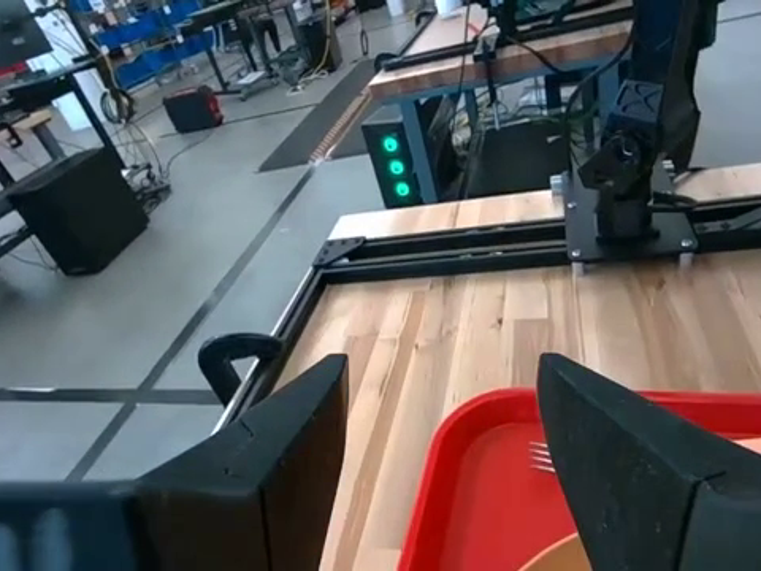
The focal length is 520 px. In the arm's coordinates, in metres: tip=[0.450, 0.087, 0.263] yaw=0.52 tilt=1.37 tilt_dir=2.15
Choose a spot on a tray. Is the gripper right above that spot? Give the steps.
Tray: pixel (492, 516)
Going straight down, the gripper lands: below the picture
Offset right in the picture ~ -0.017 m
Offset up in the picture ~ 0.143 m
Picture right, in the arm's axes = (cos(yaw), sin(yaw)) = (cos(0.52), sin(0.52)) = (0.868, 0.497)
Picture up, in the arm's axes = (-sin(yaw), cos(yaw)) = (-0.497, 0.868)
Move = offset right * picture right + offset up * picture up = -0.017 * (0.868, 0.497) + 0.143 * (-0.497, 0.868) = (-0.086, 0.116) m
Target = tip + move = (0.450, 0.087) + (-0.086, 0.116) = (0.364, 0.203) m
Length of the move = sqrt((-0.086)**2 + 0.116**2) = 0.144 m
Lined up (within 0.02 m)? 0.144 >= 0.02, so no
